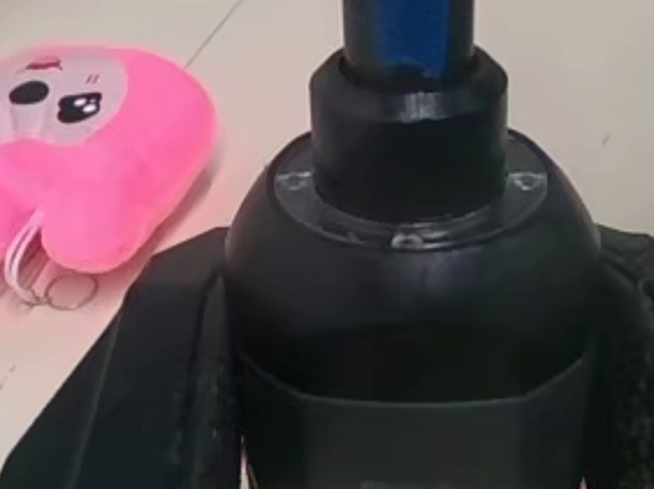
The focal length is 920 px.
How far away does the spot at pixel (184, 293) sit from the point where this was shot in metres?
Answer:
Seen from the camera, the spot at pixel (184, 293) lies at a depth of 0.079 meters.
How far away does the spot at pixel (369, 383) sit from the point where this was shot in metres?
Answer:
Seen from the camera, the spot at pixel (369, 383) lies at a depth of 0.074 meters.
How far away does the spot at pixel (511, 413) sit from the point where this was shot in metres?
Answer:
Seen from the camera, the spot at pixel (511, 413) lies at a depth of 0.075 meters.
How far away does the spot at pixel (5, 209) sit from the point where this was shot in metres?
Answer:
Seen from the camera, the spot at pixel (5, 209) lies at a depth of 0.278 meters.
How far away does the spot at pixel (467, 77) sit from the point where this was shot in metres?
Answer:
Seen from the camera, the spot at pixel (467, 77) lies at a depth of 0.073 meters.
